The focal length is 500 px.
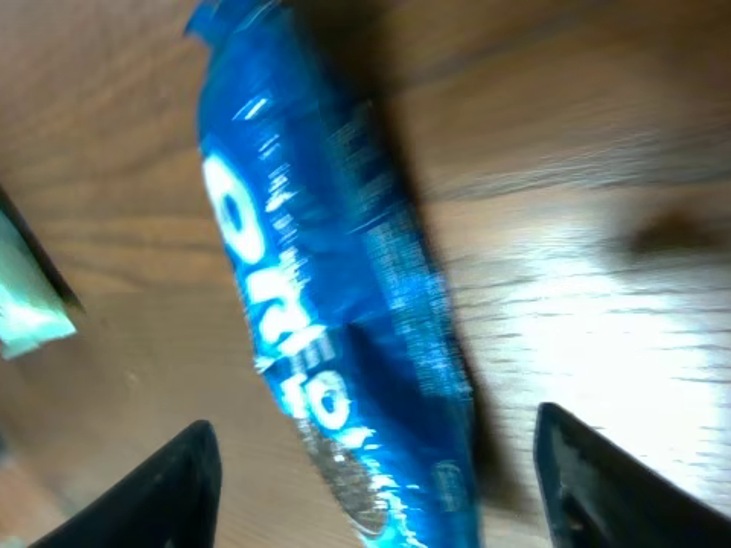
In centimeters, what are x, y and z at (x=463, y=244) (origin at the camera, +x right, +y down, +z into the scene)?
(2.5, -0.8, 12.9)

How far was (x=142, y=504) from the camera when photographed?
6.7cm

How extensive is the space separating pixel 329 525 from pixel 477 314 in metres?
0.15

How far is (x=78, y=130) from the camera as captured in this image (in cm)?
20.6

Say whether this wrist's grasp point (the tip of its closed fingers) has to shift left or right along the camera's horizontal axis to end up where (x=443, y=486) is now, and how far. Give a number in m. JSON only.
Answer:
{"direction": "right", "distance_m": 0.023}

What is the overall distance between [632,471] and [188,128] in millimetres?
160

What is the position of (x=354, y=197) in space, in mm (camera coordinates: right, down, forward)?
(-3, -19, 120)

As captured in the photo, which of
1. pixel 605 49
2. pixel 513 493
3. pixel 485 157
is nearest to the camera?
pixel 605 49

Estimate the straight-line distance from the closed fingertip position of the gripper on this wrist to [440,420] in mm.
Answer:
48

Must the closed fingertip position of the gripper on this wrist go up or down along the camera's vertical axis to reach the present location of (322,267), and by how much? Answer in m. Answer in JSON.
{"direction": "up", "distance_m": 0.036}

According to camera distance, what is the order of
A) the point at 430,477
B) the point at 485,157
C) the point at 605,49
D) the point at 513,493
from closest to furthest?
the point at 605,49 → the point at 485,157 → the point at 430,477 → the point at 513,493

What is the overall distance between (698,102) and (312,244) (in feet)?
0.28

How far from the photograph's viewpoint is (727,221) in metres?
0.10

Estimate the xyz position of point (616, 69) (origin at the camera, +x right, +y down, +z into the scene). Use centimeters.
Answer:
(4.8, -3.9, 9.4)

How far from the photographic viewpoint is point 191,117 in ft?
0.54

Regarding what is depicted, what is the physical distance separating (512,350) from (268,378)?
2.84 inches

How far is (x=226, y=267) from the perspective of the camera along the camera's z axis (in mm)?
190

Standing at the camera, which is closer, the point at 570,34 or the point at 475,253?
the point at 570,34

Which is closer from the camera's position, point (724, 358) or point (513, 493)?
point (724, 358)

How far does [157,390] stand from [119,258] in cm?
8.2

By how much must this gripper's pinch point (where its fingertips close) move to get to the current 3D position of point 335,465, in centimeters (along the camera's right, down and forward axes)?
(-0.8, 2.2, 5.1)

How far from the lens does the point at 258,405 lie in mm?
220

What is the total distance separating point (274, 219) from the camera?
122 mm

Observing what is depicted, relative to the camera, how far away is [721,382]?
10.8 cm

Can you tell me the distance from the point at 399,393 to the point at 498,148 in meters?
0.07

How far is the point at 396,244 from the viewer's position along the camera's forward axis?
12.6 cm

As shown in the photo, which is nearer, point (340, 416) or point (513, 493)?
point (340, 416)
